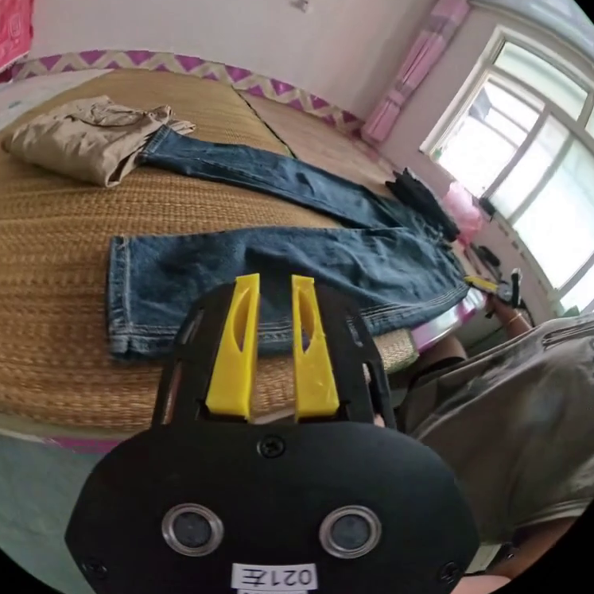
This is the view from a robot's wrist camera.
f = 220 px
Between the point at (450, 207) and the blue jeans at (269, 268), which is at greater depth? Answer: the point at (450, 207)
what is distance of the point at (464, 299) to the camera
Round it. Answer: 75 cm
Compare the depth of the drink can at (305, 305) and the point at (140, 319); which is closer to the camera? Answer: not in the image
